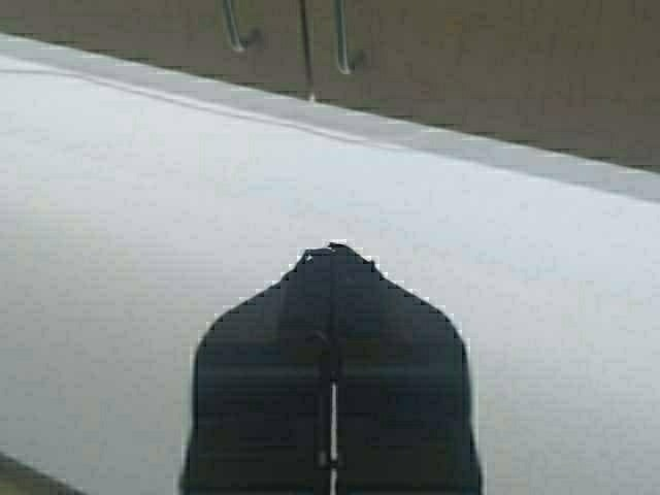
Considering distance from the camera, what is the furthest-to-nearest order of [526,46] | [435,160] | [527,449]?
1. [435,160]
2. [527,449]
3. [526,46]

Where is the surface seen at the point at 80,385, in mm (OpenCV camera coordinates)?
(-267, 148, 635)

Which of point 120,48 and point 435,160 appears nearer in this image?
point 120,48

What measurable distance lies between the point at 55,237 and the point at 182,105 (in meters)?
0.271

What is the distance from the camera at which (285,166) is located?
0.845 meters

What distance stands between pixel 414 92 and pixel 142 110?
23.62 inches

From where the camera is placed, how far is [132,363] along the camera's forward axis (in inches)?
25.62

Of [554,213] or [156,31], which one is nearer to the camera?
[156,31]

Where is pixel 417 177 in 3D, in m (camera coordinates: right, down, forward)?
(0.073, -0.068, 0.829)

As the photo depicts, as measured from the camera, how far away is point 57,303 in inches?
27.62

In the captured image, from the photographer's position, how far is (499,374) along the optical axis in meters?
0.636

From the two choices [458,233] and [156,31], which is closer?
[156,31]

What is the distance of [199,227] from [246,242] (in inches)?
2.50

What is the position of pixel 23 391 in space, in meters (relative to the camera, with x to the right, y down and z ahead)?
(-0.321, 0.153, 0.632)

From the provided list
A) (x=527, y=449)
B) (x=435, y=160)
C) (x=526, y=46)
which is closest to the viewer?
(x=526, y=46)

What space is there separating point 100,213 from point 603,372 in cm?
58.8

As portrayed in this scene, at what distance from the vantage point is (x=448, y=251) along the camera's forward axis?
743 millimetres

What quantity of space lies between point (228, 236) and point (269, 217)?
5.4 cm

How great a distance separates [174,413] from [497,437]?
296mm

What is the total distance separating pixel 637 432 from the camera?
0.593m

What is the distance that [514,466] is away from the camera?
574 millimetres

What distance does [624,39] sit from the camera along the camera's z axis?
36.4 centimetres

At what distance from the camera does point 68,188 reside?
2.702 feet
